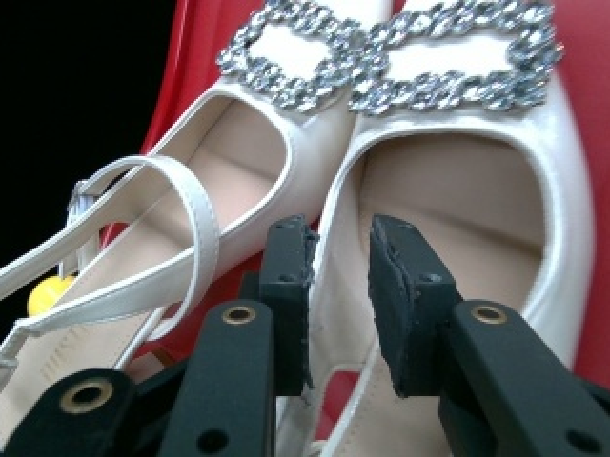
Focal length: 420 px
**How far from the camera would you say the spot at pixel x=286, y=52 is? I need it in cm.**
It's roughly 15.2 cm from the lens.

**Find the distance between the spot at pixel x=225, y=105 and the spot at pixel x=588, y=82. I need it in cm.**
Just about 13.7 cm.

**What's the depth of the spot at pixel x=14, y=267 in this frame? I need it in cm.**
That's 14.8 cm.

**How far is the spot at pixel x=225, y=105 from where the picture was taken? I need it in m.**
Roughly 0.184 m from the viewpoint.

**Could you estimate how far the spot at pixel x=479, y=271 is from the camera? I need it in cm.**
The spot at pixel x=479, y=271 sits about 14.3 cm away.

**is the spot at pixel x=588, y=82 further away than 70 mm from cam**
Yes

